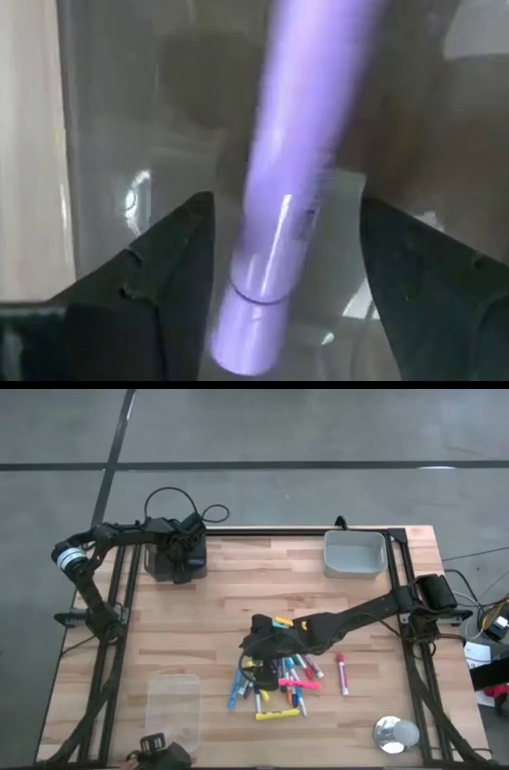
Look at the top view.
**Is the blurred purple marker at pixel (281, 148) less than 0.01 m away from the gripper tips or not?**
no

